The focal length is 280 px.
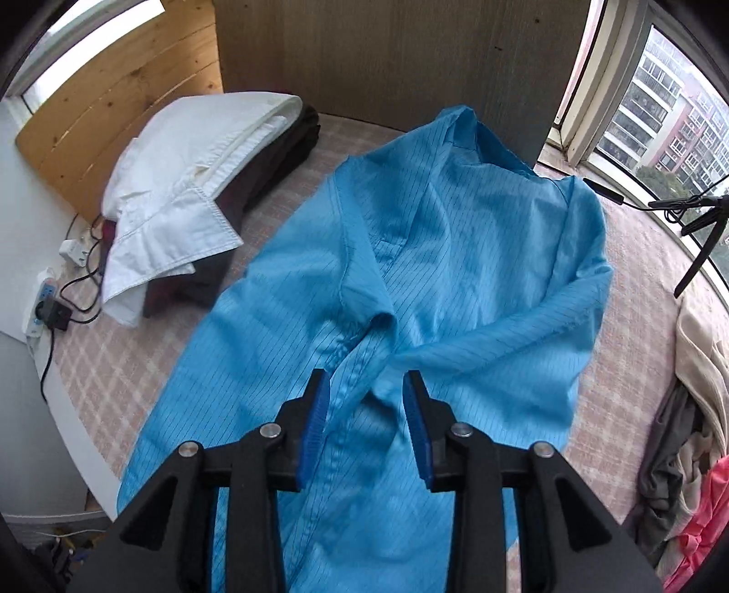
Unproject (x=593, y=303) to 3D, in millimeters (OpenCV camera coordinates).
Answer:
(183, -2, 171)

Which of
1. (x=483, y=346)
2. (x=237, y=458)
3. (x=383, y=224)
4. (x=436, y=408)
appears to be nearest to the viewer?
(x=237, y=458)

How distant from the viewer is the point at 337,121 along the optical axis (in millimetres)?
350

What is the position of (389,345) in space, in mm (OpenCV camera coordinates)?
(15, 26, 183)

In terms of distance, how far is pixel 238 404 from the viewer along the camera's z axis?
172mm

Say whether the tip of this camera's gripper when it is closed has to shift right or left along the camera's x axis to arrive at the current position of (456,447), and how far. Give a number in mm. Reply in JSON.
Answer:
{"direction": "right", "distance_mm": 25}

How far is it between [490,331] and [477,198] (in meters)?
0.134

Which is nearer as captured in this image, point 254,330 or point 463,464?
point 463,464

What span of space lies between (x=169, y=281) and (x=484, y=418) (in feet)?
0.929

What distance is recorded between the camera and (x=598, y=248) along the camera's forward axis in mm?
193

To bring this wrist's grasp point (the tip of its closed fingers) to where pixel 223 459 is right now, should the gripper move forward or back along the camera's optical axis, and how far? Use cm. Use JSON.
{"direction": "back", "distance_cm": 6.2}

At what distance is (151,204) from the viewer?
19.7cm

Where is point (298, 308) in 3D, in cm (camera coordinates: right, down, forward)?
(-4.9, 0.2, 20.0)

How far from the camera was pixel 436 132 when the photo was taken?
0.747 ft

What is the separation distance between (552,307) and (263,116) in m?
0.319

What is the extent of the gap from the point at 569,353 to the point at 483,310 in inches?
3.22

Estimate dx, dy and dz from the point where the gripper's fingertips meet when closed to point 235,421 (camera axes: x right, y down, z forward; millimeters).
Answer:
(-90, 42, 37)

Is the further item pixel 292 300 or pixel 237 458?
pixel 292 300

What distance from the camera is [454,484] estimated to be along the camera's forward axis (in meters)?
0.065

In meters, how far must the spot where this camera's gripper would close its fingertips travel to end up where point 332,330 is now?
0.073

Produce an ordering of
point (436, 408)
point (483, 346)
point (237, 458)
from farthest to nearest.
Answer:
1. point (483, 346)
2. point (436, 408)
3. point (237, 458)

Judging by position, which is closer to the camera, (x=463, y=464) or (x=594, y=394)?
(x=463, y=464)

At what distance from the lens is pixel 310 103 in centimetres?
35.2

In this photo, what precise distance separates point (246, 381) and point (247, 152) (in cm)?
20.3

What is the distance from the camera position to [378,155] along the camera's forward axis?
0.248 metres

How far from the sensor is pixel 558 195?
0.750 feet

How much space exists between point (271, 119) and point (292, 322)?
21.0 cm
